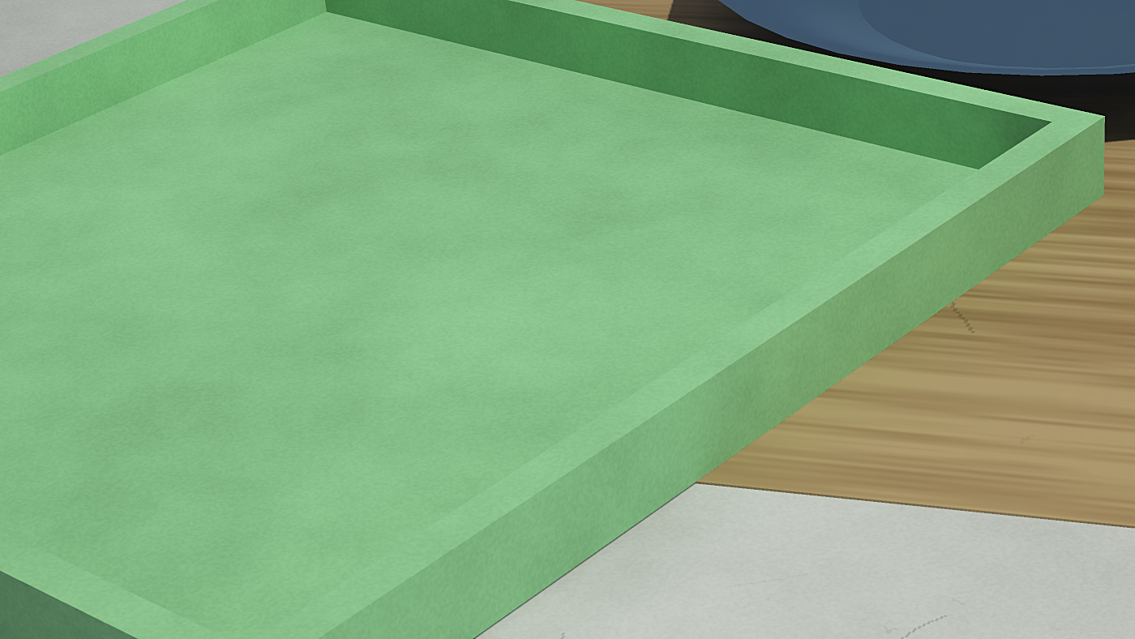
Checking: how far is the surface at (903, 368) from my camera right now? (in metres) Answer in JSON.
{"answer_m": 0.458}
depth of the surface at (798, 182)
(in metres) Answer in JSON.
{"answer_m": 0.526}
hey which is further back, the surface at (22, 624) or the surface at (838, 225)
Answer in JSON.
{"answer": "surface at (838, 225)"}
